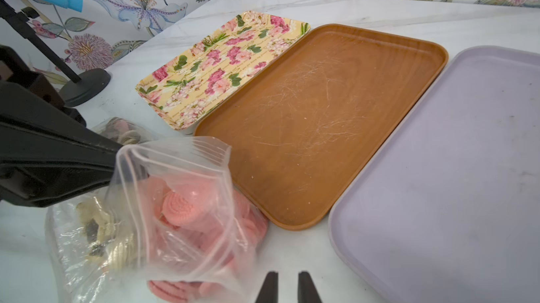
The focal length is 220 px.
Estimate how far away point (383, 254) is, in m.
0.181
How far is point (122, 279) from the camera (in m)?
0.222
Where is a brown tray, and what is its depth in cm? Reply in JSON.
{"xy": [320, 119], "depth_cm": 28.3}
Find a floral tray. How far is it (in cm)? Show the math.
Location: (217, 68)
Endpoints: (155, 111), (282, 17)
Span in the image = √((282 - 155)² + (111 - 17)²) = 158 px
Physical span ≈ 29.9 cm
Distance = focal length · physical span / span in the image = 220 · 29.9 / 158 = 41.6 cm
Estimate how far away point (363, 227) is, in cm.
19.6
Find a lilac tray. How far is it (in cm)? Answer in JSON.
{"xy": [492, 177], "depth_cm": 19.5}
